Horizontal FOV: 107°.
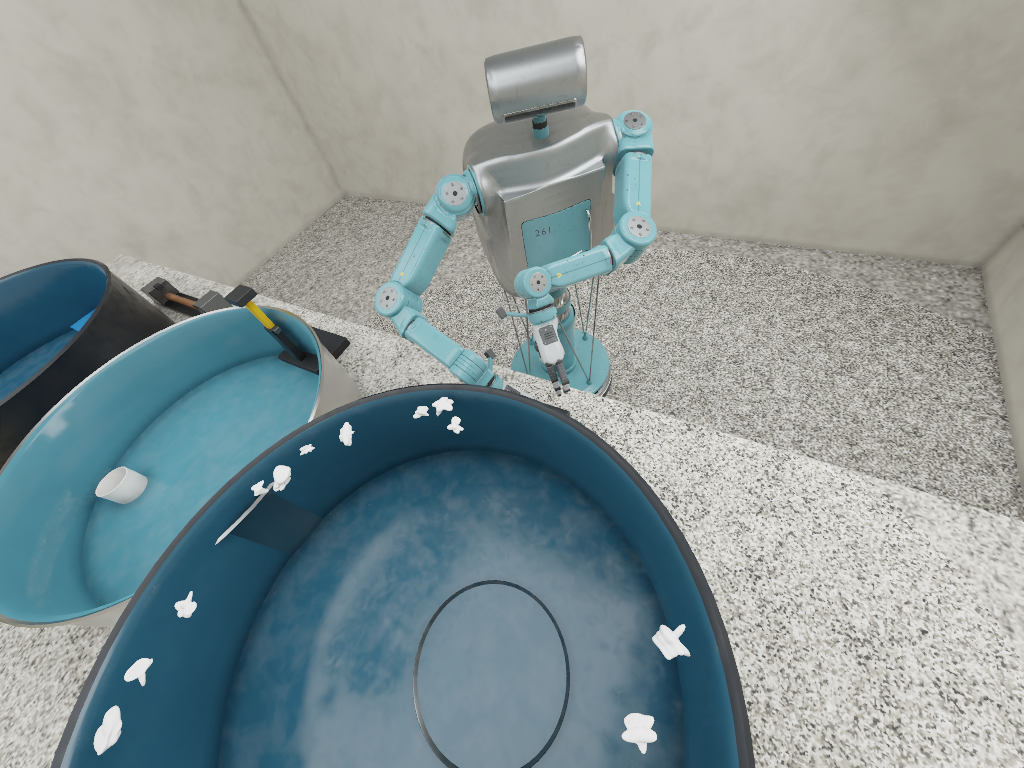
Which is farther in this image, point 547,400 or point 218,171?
point 218,171

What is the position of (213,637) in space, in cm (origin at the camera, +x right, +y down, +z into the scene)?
(-59.1, 50.2, 75.2)

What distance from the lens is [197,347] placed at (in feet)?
4.14

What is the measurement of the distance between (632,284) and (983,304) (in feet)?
5.32

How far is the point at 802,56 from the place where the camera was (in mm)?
1652

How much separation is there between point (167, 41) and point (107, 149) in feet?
2.60

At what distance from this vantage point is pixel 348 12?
236.8 cm

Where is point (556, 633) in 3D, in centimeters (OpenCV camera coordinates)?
(8.6, 48.0, 73.1)

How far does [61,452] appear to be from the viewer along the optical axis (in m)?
1.07

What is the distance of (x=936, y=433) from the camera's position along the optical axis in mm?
1528

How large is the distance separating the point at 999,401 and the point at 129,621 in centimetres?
280.1

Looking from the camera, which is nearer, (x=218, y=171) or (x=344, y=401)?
(x=344, y=401)

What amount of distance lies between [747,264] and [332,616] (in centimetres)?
258.1

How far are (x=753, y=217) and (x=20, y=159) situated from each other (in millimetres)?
4053

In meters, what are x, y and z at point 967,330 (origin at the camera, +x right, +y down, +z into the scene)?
(2.109, -0.248, 1.760)

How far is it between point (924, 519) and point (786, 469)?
237 mm

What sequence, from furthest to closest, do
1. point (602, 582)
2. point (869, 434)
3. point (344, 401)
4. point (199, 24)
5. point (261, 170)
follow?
point (261, 170)
point (199, 24)
point (869, 434)
point (344, 401)
point (602, 582)

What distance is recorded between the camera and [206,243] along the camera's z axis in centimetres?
285.1

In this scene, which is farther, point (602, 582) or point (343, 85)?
point (343, 85)

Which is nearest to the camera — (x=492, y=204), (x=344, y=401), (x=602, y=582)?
(x=602, y=582)

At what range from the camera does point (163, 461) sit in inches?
46.03

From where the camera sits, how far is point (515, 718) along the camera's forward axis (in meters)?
0.67

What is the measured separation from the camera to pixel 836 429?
160.7cm
